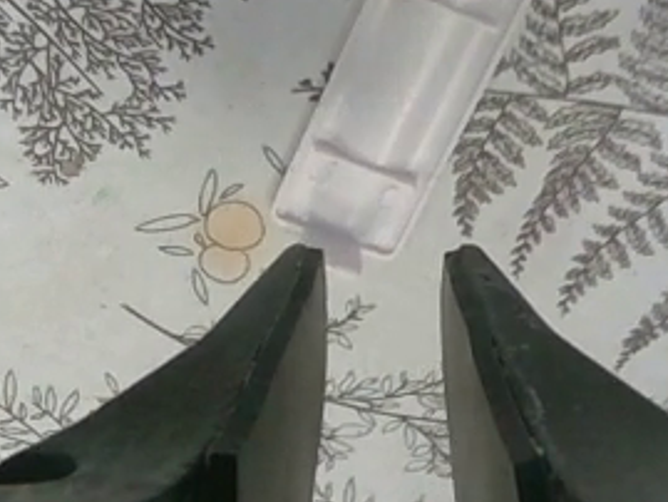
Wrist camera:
measured depth of pixel (490, 314):
11 cm
measured depth of pixel (40, 127):
18 cm
measured depth of pixel (202, 371):
10 cm
